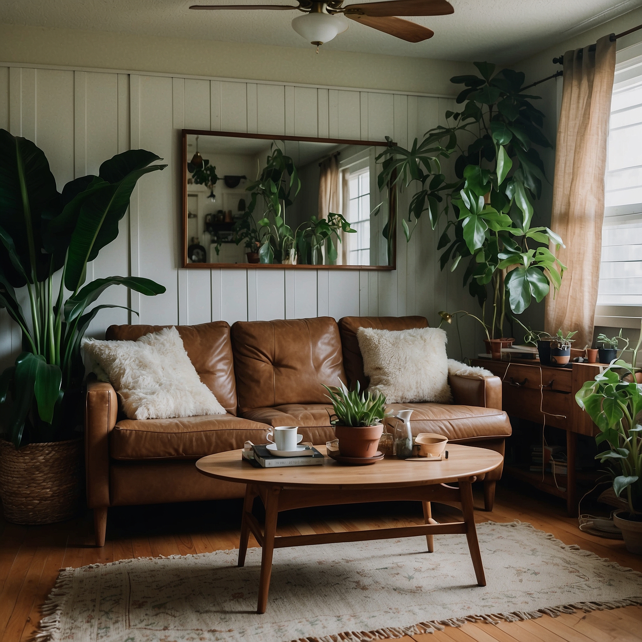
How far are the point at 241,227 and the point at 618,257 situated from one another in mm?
2132

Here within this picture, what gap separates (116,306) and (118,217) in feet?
1.49

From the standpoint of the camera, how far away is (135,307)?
3.77 m

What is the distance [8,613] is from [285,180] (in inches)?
107

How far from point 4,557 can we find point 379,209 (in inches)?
111

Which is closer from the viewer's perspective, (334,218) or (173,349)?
(173,349)

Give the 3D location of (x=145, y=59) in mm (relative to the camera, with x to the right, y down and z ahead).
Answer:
(-1018, -1516, 3787)

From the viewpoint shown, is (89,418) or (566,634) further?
(89,418)

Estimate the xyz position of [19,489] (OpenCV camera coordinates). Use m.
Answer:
(-1.38, 0.77, 2.99)

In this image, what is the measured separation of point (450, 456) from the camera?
2398 millimetres

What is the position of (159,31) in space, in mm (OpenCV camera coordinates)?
(-917, -1648, 3725)

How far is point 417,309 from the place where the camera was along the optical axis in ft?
14.3

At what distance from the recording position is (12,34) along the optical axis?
3.58 meters

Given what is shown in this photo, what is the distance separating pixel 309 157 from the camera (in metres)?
4.04

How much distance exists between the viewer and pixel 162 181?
12.5 feet

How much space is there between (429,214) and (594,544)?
6.87ft

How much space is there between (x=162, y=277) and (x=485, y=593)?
8.10ft

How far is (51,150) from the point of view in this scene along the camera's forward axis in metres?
3.64

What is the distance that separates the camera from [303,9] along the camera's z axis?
2.59 meters

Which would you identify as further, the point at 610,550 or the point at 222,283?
the point at 222,283

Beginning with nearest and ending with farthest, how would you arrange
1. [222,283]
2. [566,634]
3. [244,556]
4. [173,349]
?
1. [566,634]
2. [244,556]
3. [173,349]
4. [222,283]

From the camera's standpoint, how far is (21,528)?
3004 millimetres

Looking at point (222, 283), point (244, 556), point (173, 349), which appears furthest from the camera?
point (222, 283)
